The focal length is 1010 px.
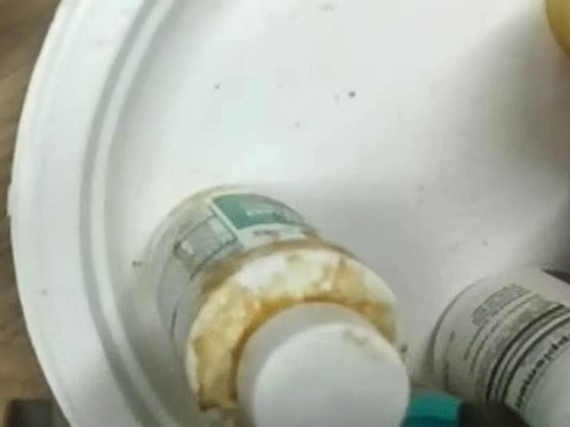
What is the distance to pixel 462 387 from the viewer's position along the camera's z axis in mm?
255

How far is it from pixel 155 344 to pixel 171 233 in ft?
0.105

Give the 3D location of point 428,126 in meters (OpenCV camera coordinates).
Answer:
(0.033, -0.021, 0.261)

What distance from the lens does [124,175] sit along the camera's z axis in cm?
24.1

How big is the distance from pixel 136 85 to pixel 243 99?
2.8 cm

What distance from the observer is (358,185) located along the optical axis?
261 millimetres

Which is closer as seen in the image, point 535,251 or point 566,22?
point 566,22

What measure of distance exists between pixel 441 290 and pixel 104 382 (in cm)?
9.0

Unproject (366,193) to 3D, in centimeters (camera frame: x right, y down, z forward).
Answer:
(1.9, -0.5, 26.2)

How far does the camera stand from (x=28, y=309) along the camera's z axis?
230 millimetres

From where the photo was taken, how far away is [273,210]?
22.3cm

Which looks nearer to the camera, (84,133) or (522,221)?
(84,133)

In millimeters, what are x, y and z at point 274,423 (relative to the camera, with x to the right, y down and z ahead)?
(-2, 35, 167)

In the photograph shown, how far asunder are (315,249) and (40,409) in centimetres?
6.0

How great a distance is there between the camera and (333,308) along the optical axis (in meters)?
0.174

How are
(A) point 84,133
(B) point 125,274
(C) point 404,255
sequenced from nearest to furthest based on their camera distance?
(A) point 84,133
(B) point 125,274
(C) point 404,255

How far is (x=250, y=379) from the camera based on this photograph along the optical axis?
0.549ft

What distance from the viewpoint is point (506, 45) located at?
0.261 metres

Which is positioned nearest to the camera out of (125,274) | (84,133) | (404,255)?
(84,133)

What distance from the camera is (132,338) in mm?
246

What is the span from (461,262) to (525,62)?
0.050 metres

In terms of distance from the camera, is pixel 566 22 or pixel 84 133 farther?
pixel 566 22

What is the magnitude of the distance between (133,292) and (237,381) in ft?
0.267
